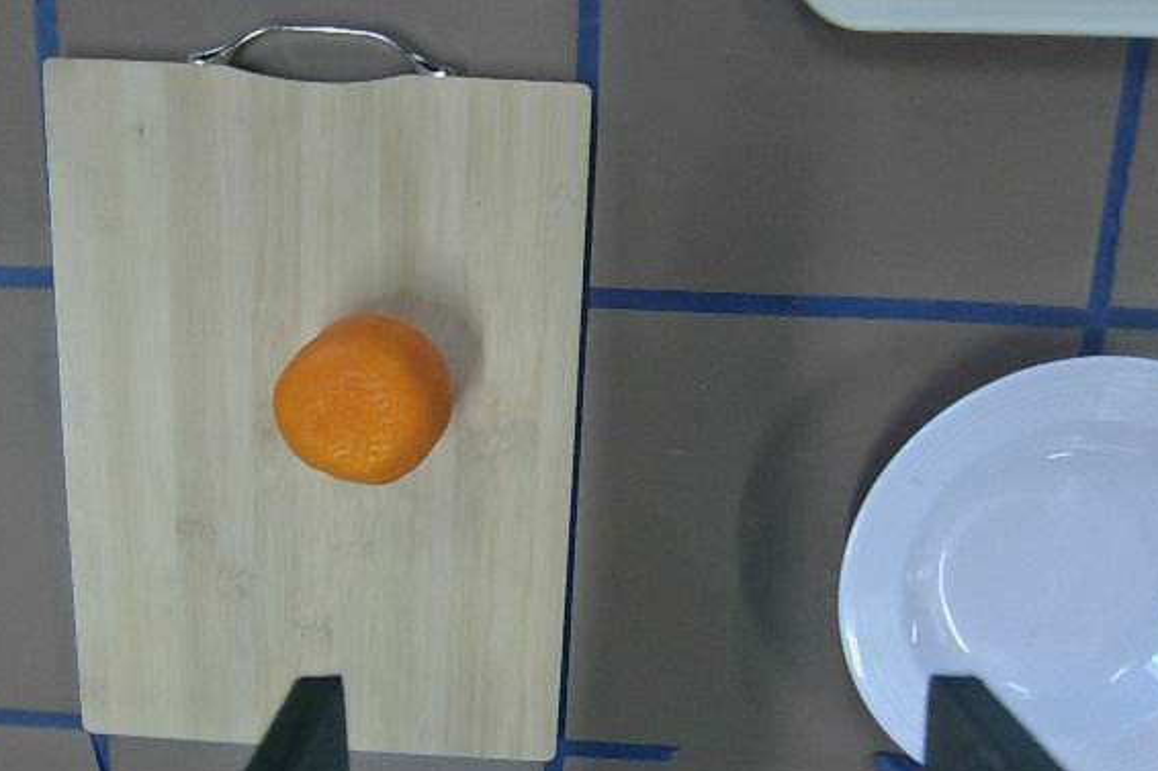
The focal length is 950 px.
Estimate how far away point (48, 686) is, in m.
0.50
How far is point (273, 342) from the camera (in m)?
0.44
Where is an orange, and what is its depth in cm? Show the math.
Location: (363, 401)
Endpoints: (314, 468), (419, 329)
Size in the image = √((419 - 314)² + (468 - 329)²) = 174 px
True size ≈ 7.4 cm
Distance = focal length · true size / size in the image = 950 · 7.4 / 174 = 40.4 cm
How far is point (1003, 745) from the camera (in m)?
0.12
